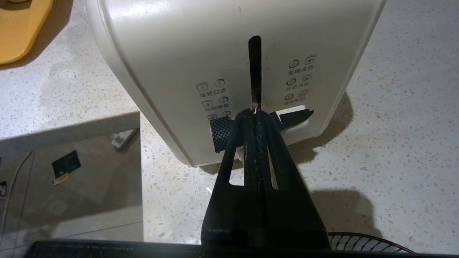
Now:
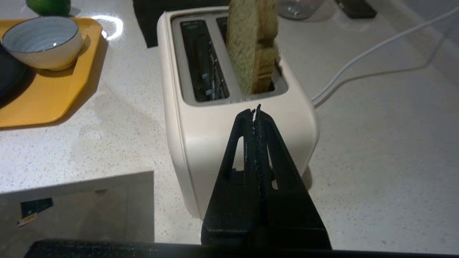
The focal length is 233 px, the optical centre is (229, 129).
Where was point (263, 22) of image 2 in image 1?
out of view
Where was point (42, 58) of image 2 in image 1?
out of view
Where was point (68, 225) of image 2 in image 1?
[97, 183]
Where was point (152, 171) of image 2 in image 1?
[138, 112]
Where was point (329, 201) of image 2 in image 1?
[378, 138]
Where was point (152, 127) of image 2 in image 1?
hidden
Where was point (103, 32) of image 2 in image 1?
out of view
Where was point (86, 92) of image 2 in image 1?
[57, 25]
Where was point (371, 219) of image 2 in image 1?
[443, 160]
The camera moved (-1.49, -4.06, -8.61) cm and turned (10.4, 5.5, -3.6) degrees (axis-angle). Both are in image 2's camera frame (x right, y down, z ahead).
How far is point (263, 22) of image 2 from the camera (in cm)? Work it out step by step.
Match in image 1: out of view, so can't triangulate
Depth ~ 17.3 cm
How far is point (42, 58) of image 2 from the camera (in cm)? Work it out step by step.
Match in image 1: out of view, so can't triangulate
Depth ~ 39.0 cm
